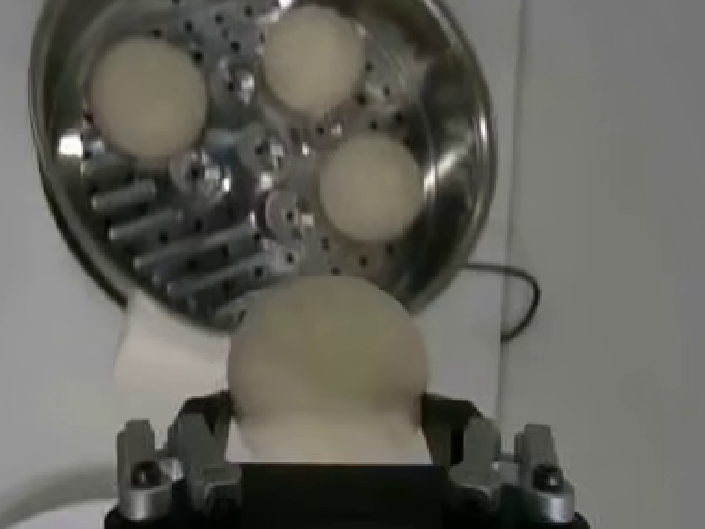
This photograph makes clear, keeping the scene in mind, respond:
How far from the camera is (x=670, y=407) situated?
0.465m

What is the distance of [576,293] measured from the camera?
587 mm

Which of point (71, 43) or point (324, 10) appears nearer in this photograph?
point (71, 43)

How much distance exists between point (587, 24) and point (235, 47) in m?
0.408

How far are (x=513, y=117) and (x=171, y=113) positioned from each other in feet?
1.525

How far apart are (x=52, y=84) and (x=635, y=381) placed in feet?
1.535

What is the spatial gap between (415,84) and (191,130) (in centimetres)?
18.2

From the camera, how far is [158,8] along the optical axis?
0.419 m

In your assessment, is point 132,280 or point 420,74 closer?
point 132,280

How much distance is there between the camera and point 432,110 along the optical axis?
0.465m

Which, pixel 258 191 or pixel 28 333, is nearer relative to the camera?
pixel 258 191

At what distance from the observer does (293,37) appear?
422mm

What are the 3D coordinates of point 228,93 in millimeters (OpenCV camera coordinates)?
(-88, -121, 428)

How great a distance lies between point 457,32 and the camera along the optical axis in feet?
1.415

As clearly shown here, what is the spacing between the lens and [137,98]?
14.36 inches

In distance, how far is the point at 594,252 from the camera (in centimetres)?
57.9

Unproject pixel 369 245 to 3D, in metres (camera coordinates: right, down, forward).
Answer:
(0.011, -0.014, 0.444)
